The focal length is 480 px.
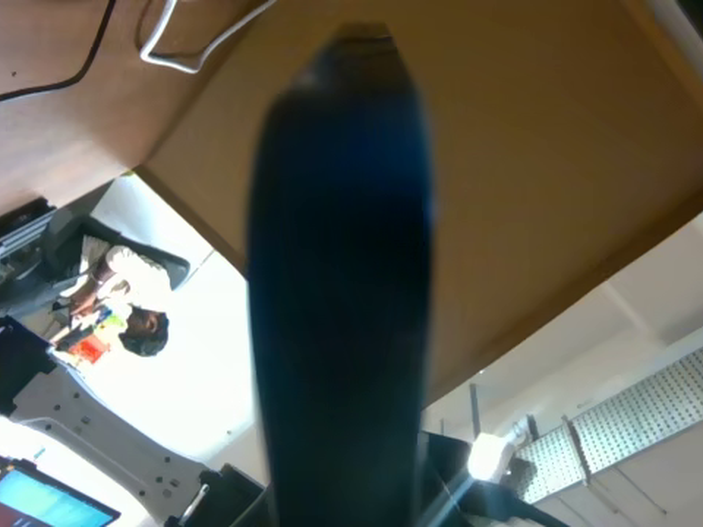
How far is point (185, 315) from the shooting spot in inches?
113.30

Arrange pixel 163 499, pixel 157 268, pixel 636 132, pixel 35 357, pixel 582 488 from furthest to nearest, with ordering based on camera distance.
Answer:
pixel 582 488 > pixel 157 268 > pixel 636 132 > pixel 35 357 > pixel 163 499

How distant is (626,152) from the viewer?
0.838m

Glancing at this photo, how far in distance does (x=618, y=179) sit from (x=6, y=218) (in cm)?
95.0

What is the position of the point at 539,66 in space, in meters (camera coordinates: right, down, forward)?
(0.323, -0.338, 0.798)

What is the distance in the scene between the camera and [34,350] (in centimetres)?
49.4

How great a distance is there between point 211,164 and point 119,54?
43.0cm

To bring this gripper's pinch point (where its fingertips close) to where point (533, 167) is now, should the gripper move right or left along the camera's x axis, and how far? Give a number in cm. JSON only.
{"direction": "right", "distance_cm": 33.4}

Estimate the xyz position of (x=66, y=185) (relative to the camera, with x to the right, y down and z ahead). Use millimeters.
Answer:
(-386, -106, 661)

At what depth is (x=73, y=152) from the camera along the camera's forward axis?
1.954ft

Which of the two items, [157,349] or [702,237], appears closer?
[157,349]

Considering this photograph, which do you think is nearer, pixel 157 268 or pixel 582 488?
pixel 157 268

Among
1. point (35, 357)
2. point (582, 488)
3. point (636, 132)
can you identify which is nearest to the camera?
point (35, 357)

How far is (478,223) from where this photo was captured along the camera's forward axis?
0.913 m

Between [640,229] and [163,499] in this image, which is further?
[640,229]

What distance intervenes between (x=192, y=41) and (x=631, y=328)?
3.299m

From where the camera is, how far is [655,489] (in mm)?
2959

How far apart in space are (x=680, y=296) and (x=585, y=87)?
2.790 meters

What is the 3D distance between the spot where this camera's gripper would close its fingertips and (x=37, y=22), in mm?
407

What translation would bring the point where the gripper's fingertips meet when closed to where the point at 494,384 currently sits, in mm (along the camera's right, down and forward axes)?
(1025, 834, 3270)

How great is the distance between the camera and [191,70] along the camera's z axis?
2.346 ft

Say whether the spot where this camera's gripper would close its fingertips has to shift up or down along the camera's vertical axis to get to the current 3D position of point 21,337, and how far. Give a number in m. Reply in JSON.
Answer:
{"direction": "down", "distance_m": 0.042}

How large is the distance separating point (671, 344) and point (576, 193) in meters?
2.899

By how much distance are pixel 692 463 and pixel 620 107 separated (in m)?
3.033

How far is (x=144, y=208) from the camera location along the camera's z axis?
2.434 meters

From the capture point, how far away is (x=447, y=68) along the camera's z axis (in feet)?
2.660

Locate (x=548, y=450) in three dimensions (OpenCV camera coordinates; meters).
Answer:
(1.426, 1.350, 3.352)
